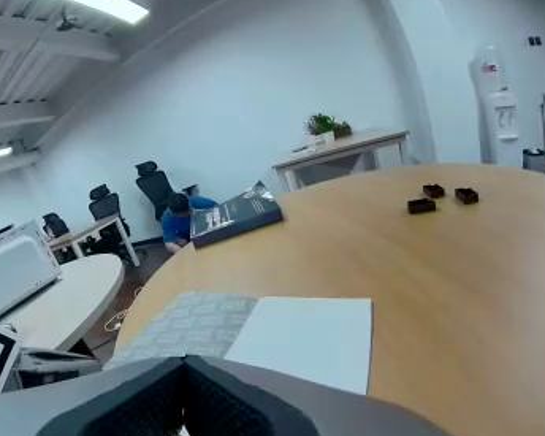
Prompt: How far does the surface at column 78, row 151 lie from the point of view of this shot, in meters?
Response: ~2.99 m

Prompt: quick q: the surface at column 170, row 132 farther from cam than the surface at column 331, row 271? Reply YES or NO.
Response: YES

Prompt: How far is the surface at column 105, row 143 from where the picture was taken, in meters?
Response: ~2.92 m

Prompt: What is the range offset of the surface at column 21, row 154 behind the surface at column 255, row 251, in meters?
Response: ~2.31 m

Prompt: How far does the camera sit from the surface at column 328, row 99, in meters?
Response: ~2.51 m

